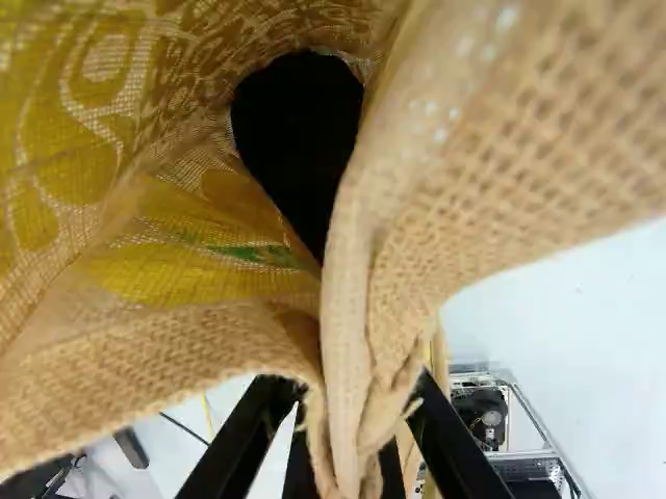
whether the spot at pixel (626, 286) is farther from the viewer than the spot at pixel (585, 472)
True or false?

False

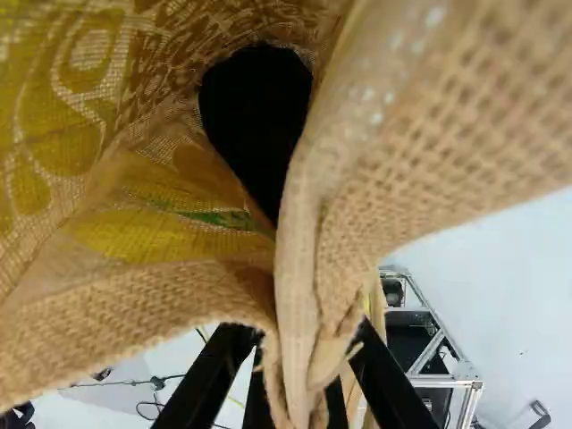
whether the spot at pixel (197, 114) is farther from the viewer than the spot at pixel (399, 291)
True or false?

False

